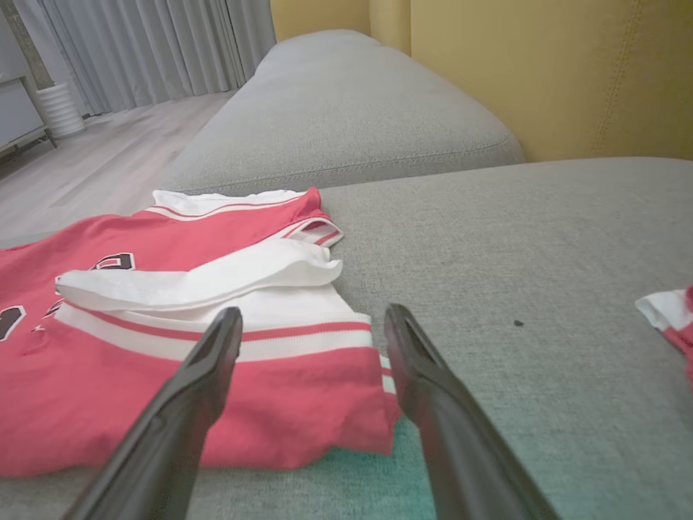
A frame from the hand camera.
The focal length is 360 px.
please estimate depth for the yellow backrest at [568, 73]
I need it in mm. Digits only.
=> 479
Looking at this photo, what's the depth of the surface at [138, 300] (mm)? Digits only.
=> 155
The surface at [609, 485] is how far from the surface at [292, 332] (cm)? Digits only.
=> 11.8
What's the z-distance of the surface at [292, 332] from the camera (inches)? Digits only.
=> 5.5
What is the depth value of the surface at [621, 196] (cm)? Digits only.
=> 27.5
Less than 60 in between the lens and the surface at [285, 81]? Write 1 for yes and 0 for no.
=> 1
